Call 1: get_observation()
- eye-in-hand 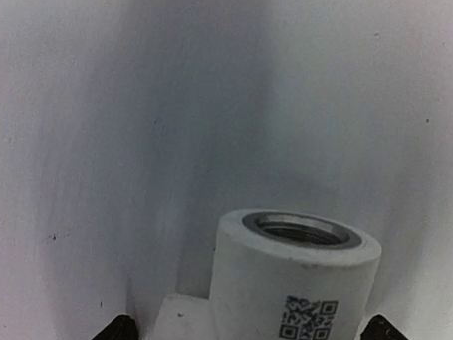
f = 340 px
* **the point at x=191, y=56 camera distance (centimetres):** 9.0
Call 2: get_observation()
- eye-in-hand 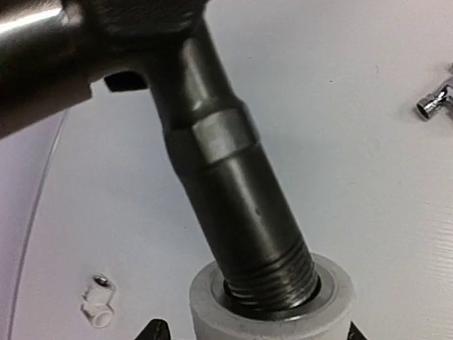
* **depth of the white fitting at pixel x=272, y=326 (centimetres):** 6.5
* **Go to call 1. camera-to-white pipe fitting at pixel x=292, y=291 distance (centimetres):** 5.8
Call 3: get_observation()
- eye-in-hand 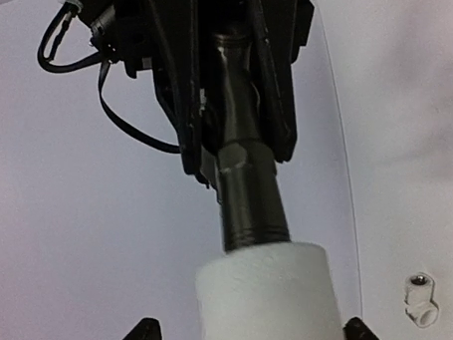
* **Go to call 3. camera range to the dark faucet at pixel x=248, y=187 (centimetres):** 9.6
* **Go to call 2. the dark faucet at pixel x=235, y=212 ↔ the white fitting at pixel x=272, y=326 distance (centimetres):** 2.5
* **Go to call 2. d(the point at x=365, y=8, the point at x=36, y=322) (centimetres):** 70.3
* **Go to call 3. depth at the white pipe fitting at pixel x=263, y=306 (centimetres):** 7.3
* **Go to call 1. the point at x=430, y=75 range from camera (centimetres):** 8.9
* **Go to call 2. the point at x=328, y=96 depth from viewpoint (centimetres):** 34.2
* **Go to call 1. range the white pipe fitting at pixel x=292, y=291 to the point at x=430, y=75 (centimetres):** 7.9
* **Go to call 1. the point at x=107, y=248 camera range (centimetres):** 9.6
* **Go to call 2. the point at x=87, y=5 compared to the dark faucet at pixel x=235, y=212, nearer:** point at x=87, y=5
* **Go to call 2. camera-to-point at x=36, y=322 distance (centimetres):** 50.3
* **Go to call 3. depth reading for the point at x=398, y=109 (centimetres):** 41.6
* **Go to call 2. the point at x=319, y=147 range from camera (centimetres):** 33.1
